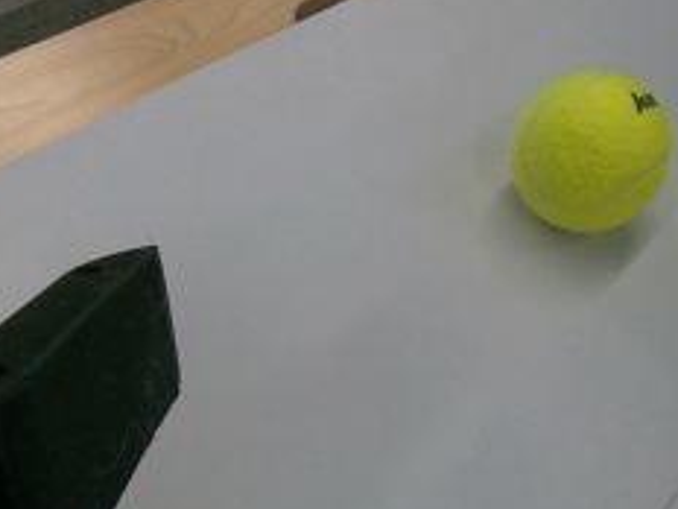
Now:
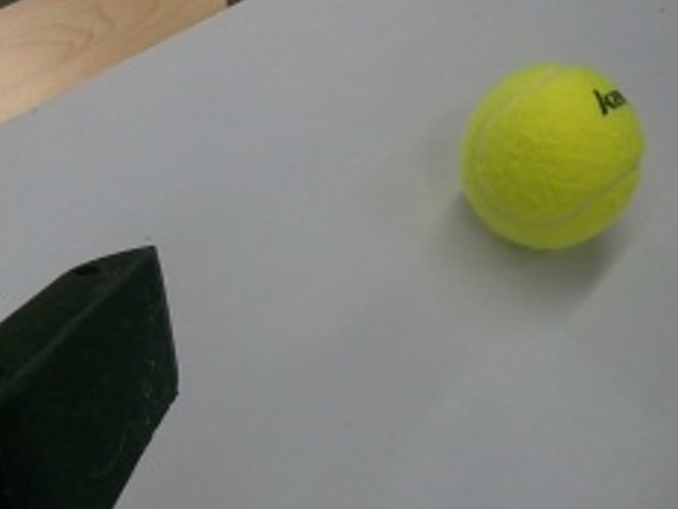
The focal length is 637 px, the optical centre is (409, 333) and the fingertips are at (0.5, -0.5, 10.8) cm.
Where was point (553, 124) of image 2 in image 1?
[596, 119]
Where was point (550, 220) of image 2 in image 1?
[590, 203]
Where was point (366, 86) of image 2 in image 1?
[421, 92]
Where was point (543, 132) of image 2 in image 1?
[586, 126]
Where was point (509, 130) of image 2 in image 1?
[557, 123]
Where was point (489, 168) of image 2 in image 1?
[538, 156]
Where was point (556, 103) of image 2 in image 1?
[598, 102]
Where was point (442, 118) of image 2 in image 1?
[490, 121]
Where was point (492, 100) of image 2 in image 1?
[541, 99]
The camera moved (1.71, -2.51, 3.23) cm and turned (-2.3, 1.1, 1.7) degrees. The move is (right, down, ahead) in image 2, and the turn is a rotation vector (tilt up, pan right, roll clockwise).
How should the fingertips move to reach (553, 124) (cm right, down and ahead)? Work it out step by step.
In image 1: (596, 119)
Lens distortion: small
Without the rotation = (596, 119) rotated by (2.3, -1.1, -1.7) degrees = (579, 86)
Shift in y = 86 − 124 = -38 px
Pixels from centre = 86 − 333 = -247 px
Depth = (focal length × move down − pixels from centre × move ahead) / shift = (637 × (-2.51) − (-247) × 3.23) / (-38) = (-1598.87 − (-797.81)) / (-38) = -801.06 / (-38) = 21.1 cm
Right of the camera = (x − centre x) × depth / focal length = (553 − 409) × 21.1 / 637 = 4.8 cm
Down from the camera = (y − centre y) × depth / focal length = (124 − 333) × 21.1 / 637 = -6.9 cm
From the fingertips = (right, down, depth) − fingertips = (4.8, -6.9, 21.1) − (0.5, -0.5, 10.8) = (4.3, -6.4, 10.3) cm
Between the fingers? no
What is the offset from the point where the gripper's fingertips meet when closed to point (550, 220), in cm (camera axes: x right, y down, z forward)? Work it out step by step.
In image 1: (590, 203)
Lens distortion: small
Without the rotation = (590, 203) rotated by (2.3, -1.1, -1.7) degrees = (574, 172)
Shift in y = 172 − 220 = -48 px
Pixels from centre = 172 − 333 = -161 px
Depth = (focal length × move down − pixels from centre × move ahead) / shift = (637 × (-2.51) − (-161) × 3.23) / (-48) = (-1598.87 − (-520.03)) / (-48) = -1078.84 / (-48) = 22.5 cm
Right of the camera = (x − centre x) × depth / focal length = (550 − 409) × 22.5 / 637 = 5.0 cm
Down from the camera = (y − centre y) × depth / focal length = (220 − 333) × 22.5 / 637 = -4.0 cm
From the fingertips = (right, down, depth) − fingertips = (5.0, -4.0, 22.5) − (0.5, -0.5, 10.8) = (4.5, -3.5, 11.7) cm
Between the fingers? no
